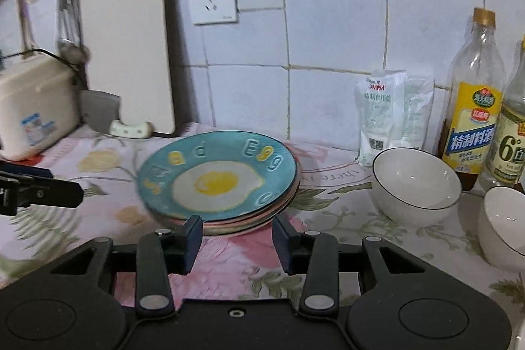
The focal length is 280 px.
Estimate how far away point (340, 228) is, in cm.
30.4
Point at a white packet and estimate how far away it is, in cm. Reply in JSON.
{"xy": [379, 92], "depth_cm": 34.8}
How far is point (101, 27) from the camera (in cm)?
50.2
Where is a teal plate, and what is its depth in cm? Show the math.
Position in the image: (218, 175)
Edge pixels: (137, 186), (296, 165)
Span in pixels = √((296 - 137)² + (186 - 165)²) = 160 px
Real span ≈ 19.6 cm
Depth = focal length × real span / span in pixels = 280 × 19.6 / 160 = 34.3 cm
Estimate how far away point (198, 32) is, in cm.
45.8
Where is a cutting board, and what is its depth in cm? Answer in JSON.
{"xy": [123, 3], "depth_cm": 45.2}
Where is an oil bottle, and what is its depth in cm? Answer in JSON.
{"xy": [472, 123], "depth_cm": 27.0}
